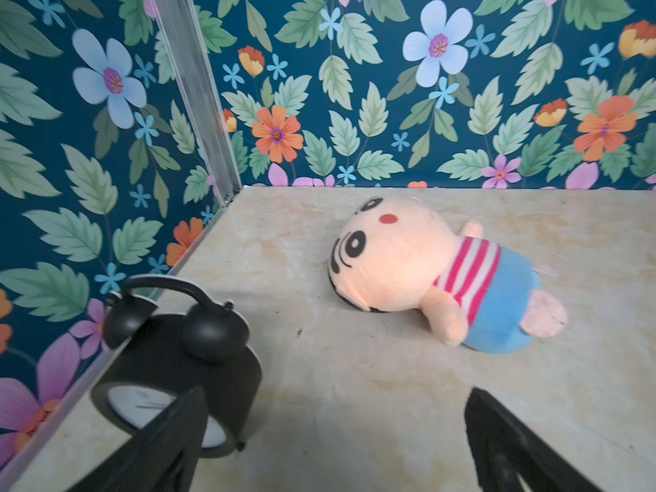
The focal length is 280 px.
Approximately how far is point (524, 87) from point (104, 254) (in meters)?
0.552

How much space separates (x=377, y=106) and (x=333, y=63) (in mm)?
81

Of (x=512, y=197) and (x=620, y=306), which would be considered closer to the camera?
(x=620, y=306)

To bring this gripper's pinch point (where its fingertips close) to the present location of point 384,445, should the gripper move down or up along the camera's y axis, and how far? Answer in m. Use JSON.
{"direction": "down", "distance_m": 0.074}

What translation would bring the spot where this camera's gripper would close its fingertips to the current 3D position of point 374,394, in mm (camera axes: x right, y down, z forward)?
(32, 54, 111)

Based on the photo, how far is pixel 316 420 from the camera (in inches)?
7.75

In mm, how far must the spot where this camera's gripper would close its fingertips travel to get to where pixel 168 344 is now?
106

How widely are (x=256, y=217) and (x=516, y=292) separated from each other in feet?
1.158

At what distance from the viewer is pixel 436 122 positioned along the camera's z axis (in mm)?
400

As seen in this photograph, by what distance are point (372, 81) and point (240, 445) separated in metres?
0.412

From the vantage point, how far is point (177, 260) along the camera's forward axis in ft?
1.336

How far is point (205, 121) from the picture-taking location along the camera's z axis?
1.411 feet

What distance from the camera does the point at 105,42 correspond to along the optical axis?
0.303 metres

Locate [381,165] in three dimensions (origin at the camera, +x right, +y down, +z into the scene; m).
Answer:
(0.088, -0.124, 0.448)

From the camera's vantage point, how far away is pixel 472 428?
90 mm

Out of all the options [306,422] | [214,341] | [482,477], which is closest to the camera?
[482,477]

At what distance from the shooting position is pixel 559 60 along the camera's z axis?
0.337 metres

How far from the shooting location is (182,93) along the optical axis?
400 mm

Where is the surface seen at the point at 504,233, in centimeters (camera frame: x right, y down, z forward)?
(22.8, -1.5, 34.5)

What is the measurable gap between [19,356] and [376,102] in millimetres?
465

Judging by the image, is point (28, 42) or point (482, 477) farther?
point (28, 42)

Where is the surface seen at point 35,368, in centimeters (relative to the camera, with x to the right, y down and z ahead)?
(-26.0, 10.2, 25.4)

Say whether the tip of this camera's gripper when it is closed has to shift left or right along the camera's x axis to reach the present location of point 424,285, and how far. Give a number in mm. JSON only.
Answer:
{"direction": "right", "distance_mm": 67}

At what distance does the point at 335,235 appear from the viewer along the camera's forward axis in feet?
1.213

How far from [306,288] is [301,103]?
27.3cm

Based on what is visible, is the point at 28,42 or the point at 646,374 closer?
the point at 646,374

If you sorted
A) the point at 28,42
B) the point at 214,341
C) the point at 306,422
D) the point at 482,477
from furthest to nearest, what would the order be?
the point at 28,42 > the point at 306,422 > the point at 214,341 > the point at 482,477
